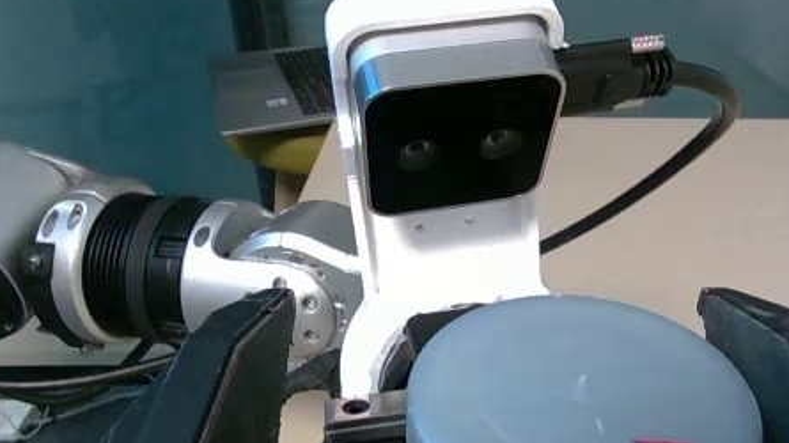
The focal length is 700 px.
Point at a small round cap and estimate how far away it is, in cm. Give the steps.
Position in the image: (582, 427)
Opposite edges: (409, 425), (759, 437)
Span in the image = sqrt((759 - 409)^2 + (437 - 425)^2) = 350 px
Actual span: about 5.0 cm
Distance = focal length * actual span / span in the image = 700 * 5.0 / 350 = 10.0 cm
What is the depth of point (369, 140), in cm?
15.6
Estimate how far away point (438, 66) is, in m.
0.147
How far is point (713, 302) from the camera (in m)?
0.120
